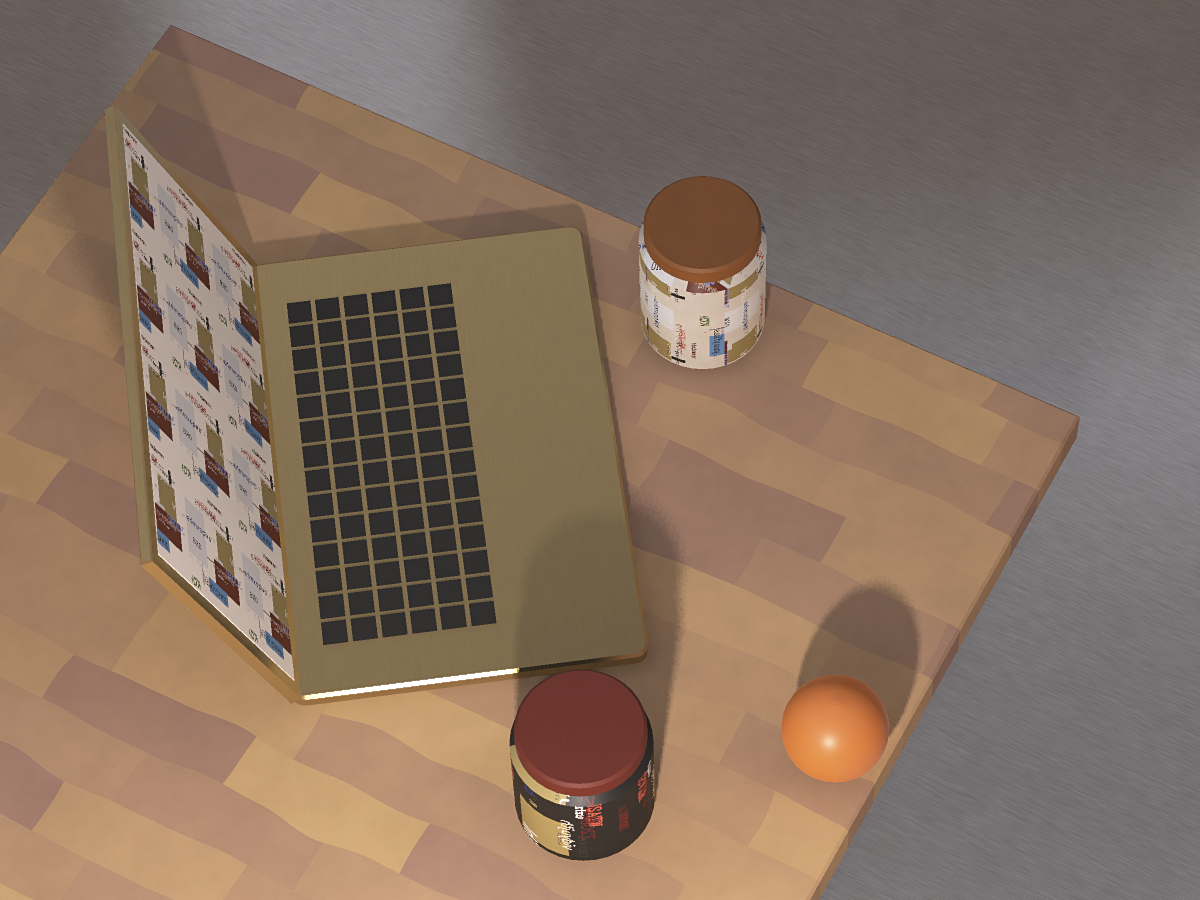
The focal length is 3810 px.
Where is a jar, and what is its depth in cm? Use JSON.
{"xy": [582, 765], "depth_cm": 227.7}
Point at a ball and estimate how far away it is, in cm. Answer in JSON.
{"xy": [835, 728], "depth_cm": 232.8}
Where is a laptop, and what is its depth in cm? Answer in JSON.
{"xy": [372, 449], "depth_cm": 249.9}
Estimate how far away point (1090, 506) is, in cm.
327.8
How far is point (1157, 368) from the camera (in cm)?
334.9
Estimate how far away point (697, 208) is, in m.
2.467
